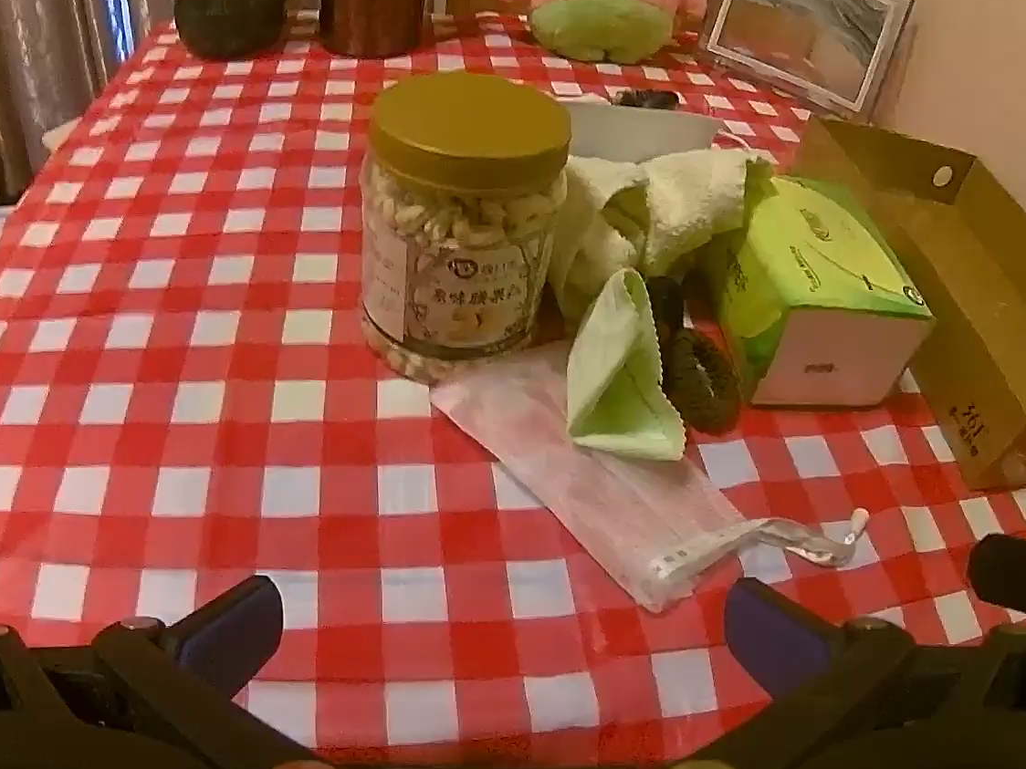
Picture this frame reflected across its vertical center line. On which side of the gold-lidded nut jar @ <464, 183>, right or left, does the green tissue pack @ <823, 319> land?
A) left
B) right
A
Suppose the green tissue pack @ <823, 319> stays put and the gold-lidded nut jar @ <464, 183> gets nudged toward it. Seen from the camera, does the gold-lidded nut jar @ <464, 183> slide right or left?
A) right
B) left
A
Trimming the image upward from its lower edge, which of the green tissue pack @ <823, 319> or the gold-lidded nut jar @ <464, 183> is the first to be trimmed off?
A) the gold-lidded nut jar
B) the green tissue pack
B
